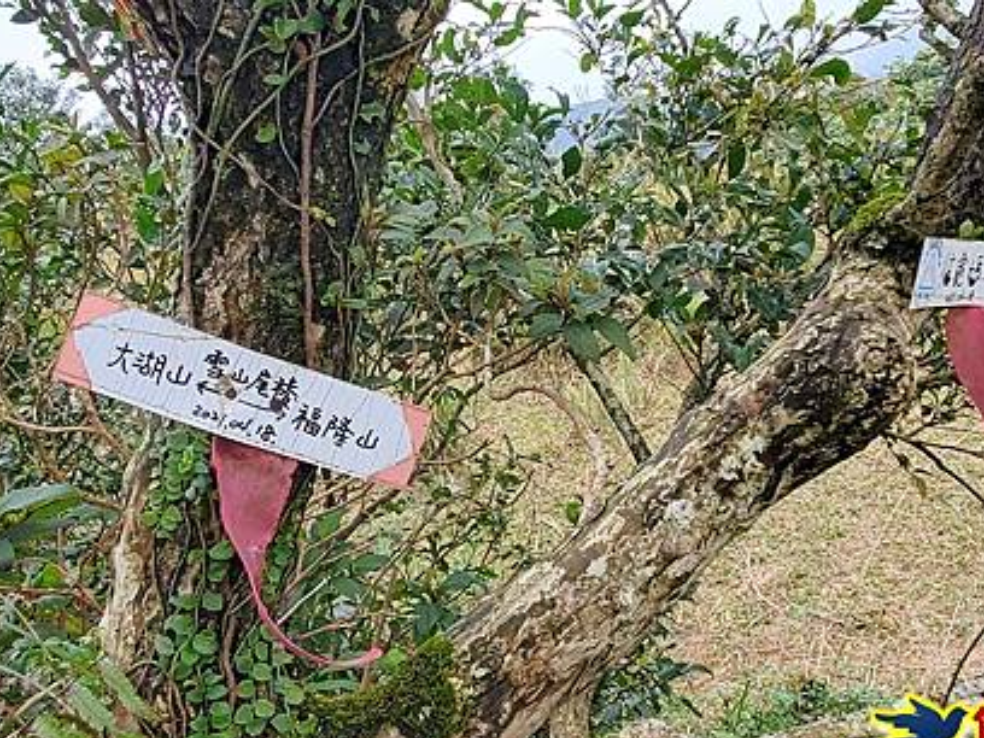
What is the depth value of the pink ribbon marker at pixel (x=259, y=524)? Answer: Maybe 54.1 in.
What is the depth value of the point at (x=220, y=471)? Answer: Maybe 53.9 in.
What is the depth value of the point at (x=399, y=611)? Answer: Maybe 72.2 in.
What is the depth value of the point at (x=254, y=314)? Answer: Maybe 54.2 in.
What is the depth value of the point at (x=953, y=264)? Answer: Maybe 59.2 in.
